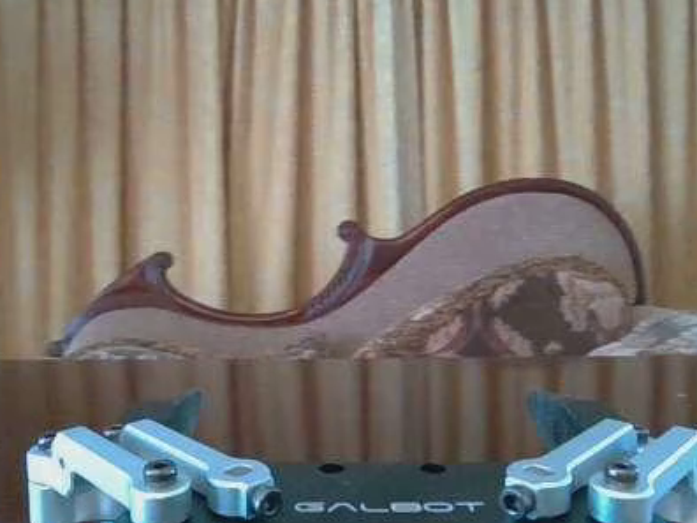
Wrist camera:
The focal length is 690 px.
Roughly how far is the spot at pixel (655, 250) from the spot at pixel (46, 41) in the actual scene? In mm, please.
Approximately 2360 millimetres.
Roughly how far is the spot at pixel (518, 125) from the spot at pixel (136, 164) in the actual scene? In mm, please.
Approximately 1415 millimetres.
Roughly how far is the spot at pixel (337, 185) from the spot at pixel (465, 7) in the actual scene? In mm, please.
Approximately 791 millimetres.
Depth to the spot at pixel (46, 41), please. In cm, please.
Approximately 253.3 centimetres.
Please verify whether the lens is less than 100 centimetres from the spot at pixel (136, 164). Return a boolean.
False
